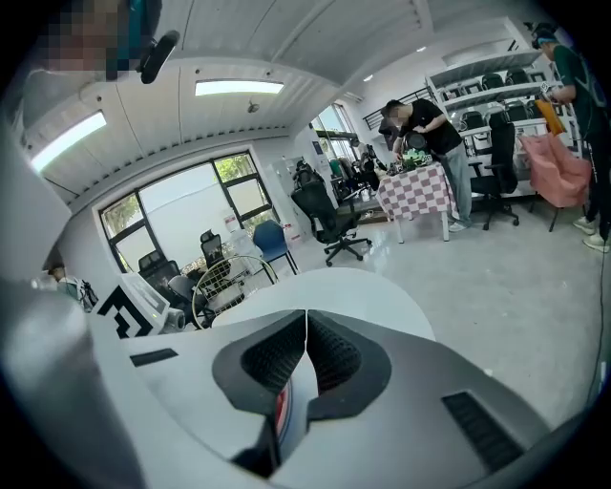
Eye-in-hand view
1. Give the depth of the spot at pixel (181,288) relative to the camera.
Roughly 35.3in from the viewpoint.
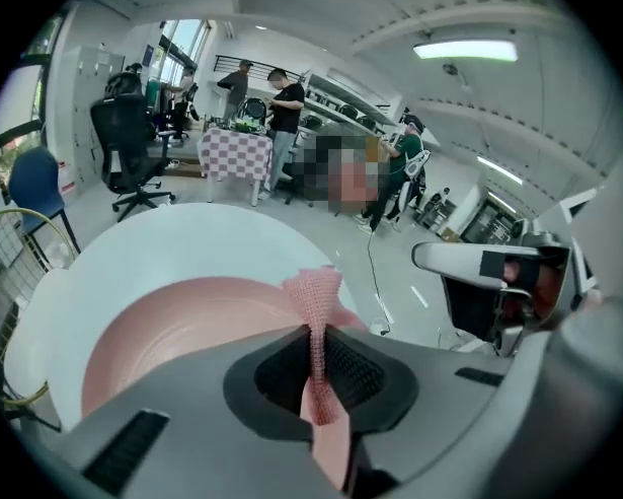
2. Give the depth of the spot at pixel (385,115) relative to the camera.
Roughly 74.4in from the viewpoint.
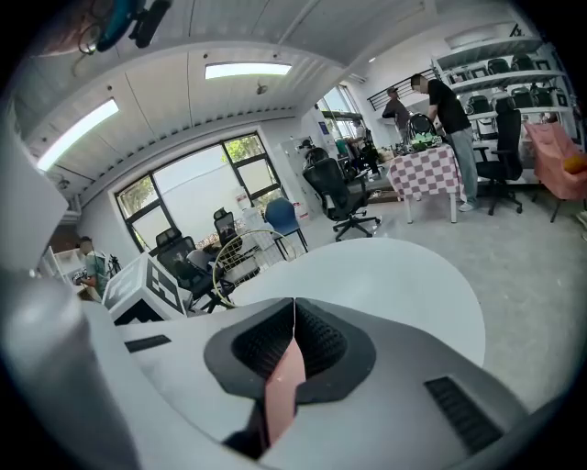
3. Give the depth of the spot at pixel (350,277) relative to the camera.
Roughly 11.4in from the viewpoint.
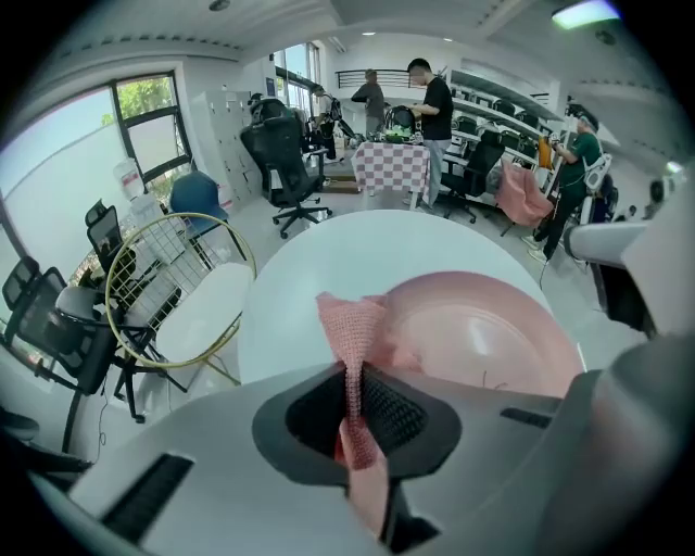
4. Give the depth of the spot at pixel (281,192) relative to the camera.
Roughly 46.1in from the viewpoint.
